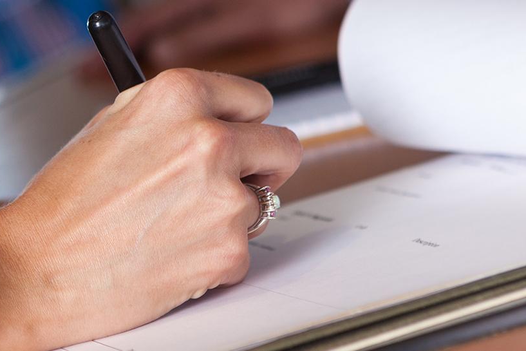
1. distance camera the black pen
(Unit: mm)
Around 704 mm.
